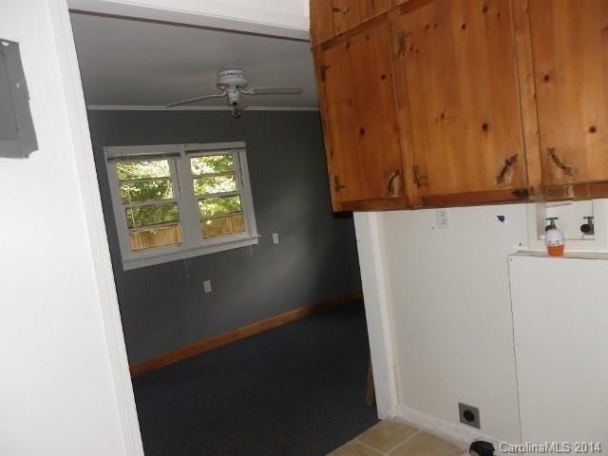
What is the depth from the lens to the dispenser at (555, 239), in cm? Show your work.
Edge pixels: (554, 216), (554, 256)
True span across the line of sight: about 16.1 cm
Span in the image = 256 - 216 = 40 px
Focal length: about 460 px
Depth = focal length * true span / span in the image = 460 * 16.1 / 40 = 185.2 cm
